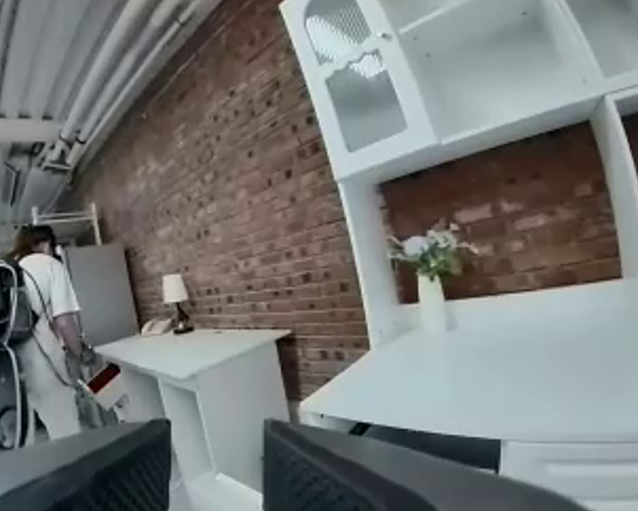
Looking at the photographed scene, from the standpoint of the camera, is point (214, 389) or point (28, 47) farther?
point (28, 47)

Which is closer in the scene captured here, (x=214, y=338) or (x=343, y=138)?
(x=343, y=138)

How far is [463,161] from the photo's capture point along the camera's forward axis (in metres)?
1.059

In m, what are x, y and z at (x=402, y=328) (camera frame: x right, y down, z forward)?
(0.290, 0.244, 1.122)

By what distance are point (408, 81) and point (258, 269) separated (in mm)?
1078

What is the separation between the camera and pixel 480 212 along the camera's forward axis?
1057 mm

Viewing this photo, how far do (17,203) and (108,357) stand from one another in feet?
10.870

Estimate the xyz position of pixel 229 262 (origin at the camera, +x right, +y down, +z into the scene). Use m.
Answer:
(-0.480, 0.039, 1.690)

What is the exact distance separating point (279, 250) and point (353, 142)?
2.344ft

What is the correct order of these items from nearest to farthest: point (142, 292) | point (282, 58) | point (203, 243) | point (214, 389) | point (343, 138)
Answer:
point (343, 138) → point (214, 389) → point (282, 58) → point (203, 243) → point (142, 292)

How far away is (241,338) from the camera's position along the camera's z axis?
1480 mm

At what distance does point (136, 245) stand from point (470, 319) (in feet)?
7.538

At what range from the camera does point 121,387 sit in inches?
59.31

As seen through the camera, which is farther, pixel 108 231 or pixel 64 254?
pixel 108 231

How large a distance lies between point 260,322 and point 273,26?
146.6cm

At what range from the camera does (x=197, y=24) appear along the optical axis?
62.26 inches

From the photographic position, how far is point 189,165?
1.777 meters

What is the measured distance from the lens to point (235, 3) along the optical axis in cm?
143.2

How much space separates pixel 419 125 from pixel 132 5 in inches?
60.66

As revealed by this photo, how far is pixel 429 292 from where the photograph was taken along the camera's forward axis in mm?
1008

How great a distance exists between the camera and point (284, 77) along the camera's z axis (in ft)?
4.473

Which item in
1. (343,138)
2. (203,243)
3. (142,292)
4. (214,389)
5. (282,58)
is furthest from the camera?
(142,292)

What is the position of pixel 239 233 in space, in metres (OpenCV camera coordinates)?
(-0.404, -0.118, 1.629)
